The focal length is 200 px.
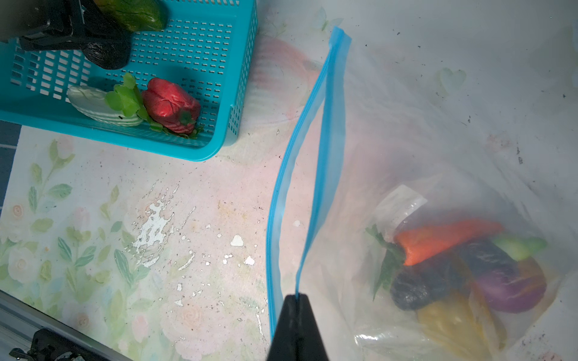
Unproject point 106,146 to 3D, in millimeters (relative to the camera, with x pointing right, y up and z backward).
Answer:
(-336, 72, -364)

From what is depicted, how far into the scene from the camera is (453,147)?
0.283 m

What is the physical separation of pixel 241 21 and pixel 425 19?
260 mm

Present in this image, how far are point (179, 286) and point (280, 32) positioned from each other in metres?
0.420

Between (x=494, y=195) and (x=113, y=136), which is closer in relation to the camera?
(x=113, y=136)

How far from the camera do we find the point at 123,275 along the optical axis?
35.6 centimetres

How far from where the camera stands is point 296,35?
12.47 inches

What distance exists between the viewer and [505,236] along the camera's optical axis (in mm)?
266

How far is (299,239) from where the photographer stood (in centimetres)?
31.2

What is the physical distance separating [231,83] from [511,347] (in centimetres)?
46.7

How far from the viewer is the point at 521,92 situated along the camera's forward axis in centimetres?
27.2

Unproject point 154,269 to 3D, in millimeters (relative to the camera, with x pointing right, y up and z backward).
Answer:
(-238, -129, -348)

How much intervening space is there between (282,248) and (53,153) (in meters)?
0.462

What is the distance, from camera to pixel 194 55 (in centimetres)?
33.9

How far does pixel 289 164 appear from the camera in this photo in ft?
1.034

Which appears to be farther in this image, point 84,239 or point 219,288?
point 84,239

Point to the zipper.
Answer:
[325, 125]

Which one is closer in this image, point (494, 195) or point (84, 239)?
point (494, 195)
